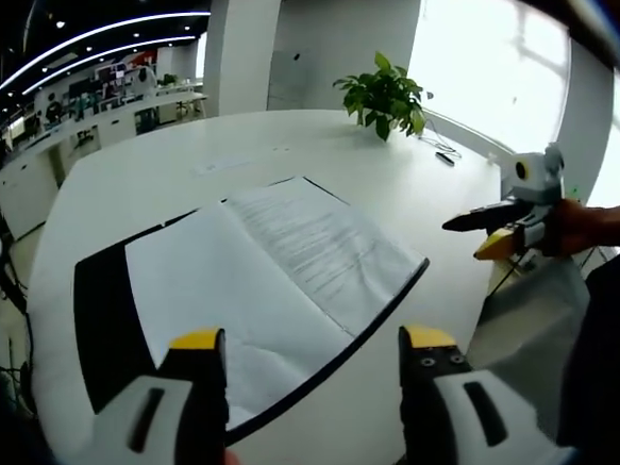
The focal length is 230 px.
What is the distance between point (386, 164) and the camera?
0.638m

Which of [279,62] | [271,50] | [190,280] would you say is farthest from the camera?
[279,62]

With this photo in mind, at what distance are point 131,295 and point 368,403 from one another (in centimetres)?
29.3

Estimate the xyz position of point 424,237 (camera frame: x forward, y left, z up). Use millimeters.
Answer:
(373, -210, -10)

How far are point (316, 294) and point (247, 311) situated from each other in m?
0.080

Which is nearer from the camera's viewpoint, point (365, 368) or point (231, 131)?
point (365, 368)

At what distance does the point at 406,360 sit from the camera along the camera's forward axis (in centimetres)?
7.6

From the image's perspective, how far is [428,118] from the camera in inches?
75.36

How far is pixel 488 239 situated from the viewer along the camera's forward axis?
0.567ft

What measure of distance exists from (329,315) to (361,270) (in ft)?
0.264

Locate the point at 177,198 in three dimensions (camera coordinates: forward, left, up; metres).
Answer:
(0.369, 0.253, 0.063)

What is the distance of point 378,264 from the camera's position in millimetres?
292

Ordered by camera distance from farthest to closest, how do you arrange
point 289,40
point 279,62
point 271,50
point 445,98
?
point 279,62, point 289,40, point 271,50, point 445,98

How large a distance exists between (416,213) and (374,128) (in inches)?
20.23

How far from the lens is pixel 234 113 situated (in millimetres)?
2458

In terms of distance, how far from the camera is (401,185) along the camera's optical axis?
1.743 ft

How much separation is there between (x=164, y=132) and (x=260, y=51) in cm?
231.9

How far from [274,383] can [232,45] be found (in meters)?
2.971

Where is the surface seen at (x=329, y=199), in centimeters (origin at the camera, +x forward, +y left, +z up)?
(41.2, -3.5, 6.1)

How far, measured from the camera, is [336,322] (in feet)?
0.731

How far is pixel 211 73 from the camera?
2.094 meters

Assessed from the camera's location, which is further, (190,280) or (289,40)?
(289,40)

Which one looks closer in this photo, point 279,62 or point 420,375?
point 420,375
